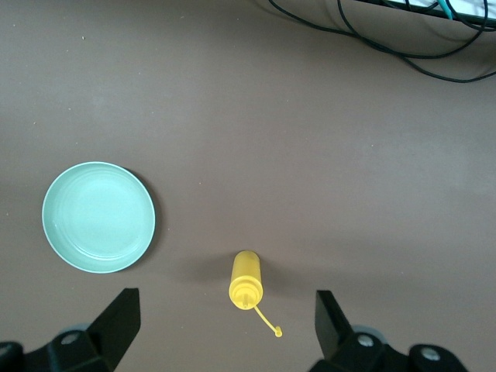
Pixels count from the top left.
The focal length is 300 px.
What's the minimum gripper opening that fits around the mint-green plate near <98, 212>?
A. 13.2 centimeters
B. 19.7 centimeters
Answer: B
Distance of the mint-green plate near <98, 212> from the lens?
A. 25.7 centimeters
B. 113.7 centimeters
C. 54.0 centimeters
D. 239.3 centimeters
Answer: C
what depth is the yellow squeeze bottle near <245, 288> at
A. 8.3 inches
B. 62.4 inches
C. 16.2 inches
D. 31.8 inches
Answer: C
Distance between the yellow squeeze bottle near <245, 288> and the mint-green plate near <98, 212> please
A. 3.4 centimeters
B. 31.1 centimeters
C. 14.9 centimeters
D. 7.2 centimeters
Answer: B
